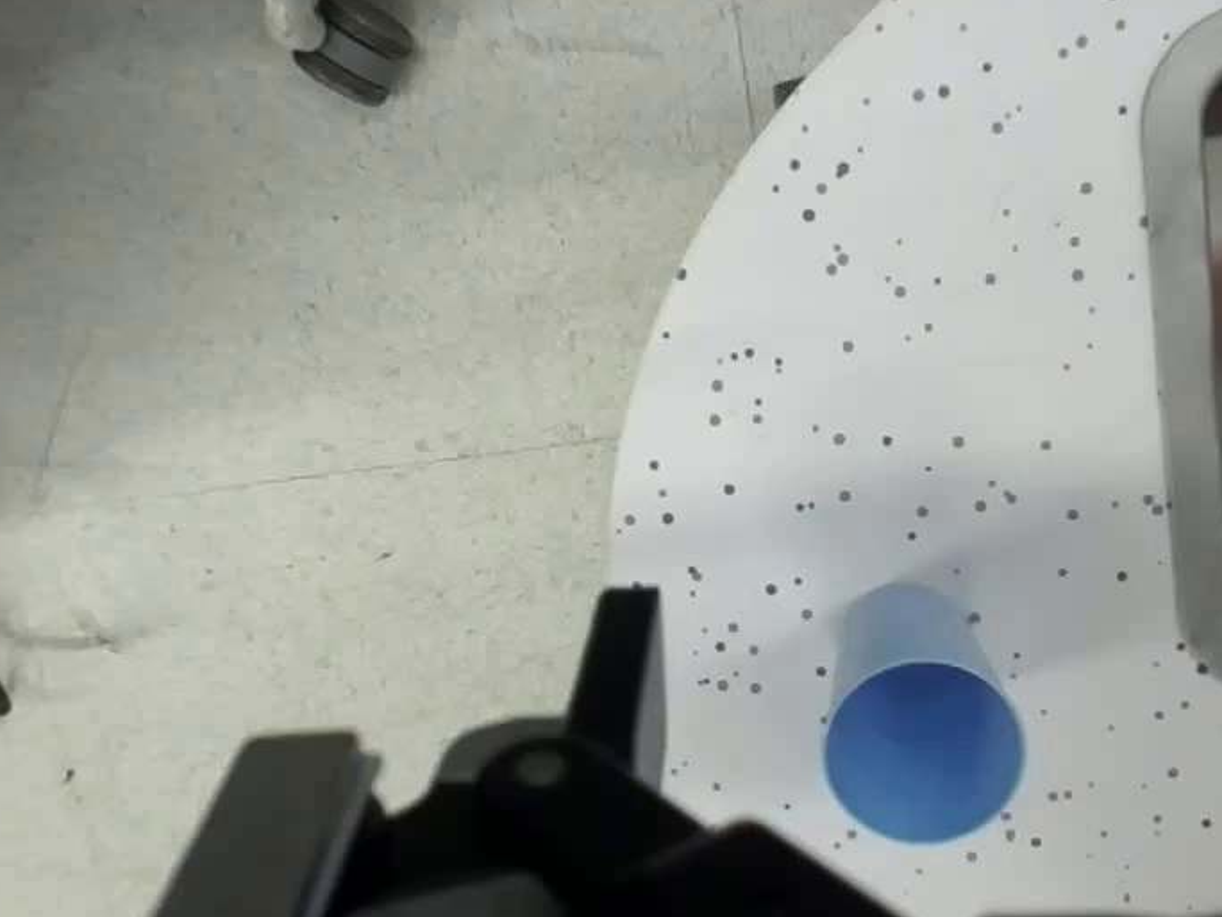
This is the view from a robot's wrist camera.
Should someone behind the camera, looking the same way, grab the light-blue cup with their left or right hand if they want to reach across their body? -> left
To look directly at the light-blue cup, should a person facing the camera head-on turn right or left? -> left
